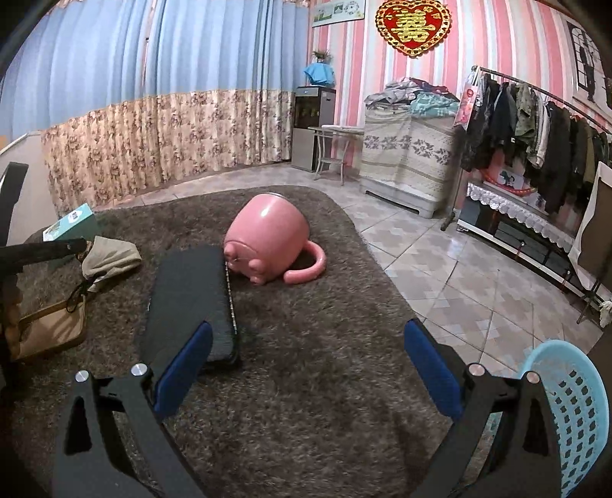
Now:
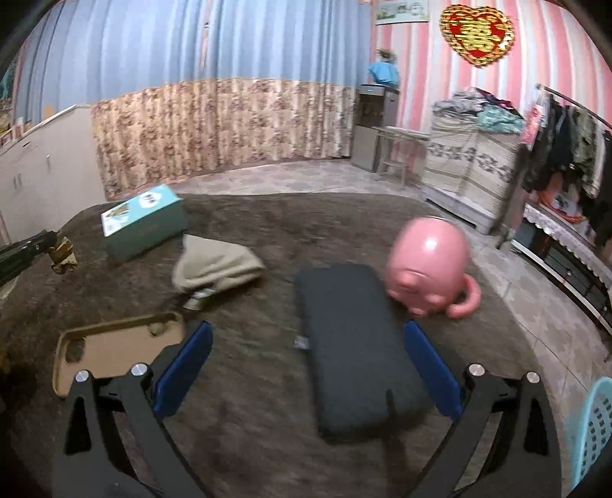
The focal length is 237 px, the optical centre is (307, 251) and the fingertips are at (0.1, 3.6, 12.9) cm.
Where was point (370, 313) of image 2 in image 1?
[200, 280]
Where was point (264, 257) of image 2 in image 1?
[147, 250]
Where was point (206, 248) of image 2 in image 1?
[104, 247]
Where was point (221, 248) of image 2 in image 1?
[116, 246]
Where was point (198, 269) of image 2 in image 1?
[96, 262]
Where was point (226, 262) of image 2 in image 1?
[115, 256]
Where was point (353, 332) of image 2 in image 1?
[181, 295]
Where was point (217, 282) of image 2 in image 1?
[108, 271]
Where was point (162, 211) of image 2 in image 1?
[81, 224]
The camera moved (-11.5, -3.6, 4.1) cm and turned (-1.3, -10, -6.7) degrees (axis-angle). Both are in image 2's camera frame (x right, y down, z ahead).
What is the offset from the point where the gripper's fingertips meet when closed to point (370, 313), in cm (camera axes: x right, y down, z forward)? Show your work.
In image 1: (200, 280)
Lens distortion: too large to triangulate
Depth by eye ≈ 17.7 cm
Right of the camera ≈ 5.0 cm
Down from the camera ≈ 4.9 cm
Offset = (right, down, depth) - fingertips = (5.0, 4.9, 17.7) - (0.1, 3.6, 12.9) = (4.9, 1.3, 4.8) cm
Between the fingers? no
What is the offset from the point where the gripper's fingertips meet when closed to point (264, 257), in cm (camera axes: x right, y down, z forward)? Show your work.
In image 1: (147, 250)
Lens distortion: too large to triangulate
Depth by eye ≈ 25.2 cm
Right of the camera = (x - centre x) * depth / focal length = (264 - 307) * 25.2 / 237 = -4.6 cm
Down from the camera = (y - centre y) * depth / focal length = (257 - 251) * 25.2 / 237 = 0.6 cm
Offset = (right, down, depth) - fingertips = (-4.6, 0.6, 25.2) - (0.1, 3.6, 12.9) = (-4.7, -3.0, 12.3) cm
Between the fingers? no
